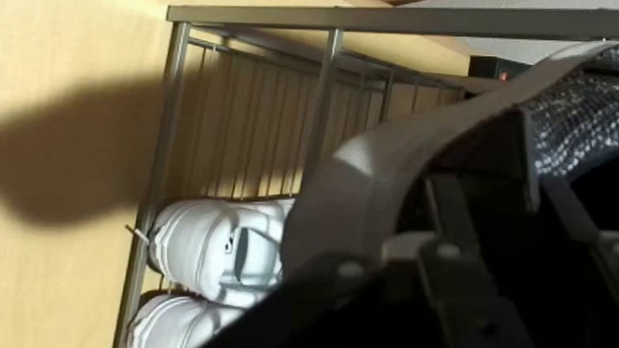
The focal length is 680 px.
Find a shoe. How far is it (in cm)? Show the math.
Position in the image: (217, 235)
Opposite edges: (207, 298), (225, 201)
Size in the image = sqrt((225 - 207)**2 + (298 - 201)**2) = 99 px
Actual size ~ 9.0 cm
Distance from the camera = focal length * actual size / size in the image = 680 * 9.0 / 99 = 61.8 cm
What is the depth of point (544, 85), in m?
0.189
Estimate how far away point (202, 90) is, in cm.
67.3
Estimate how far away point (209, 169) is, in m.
0.693
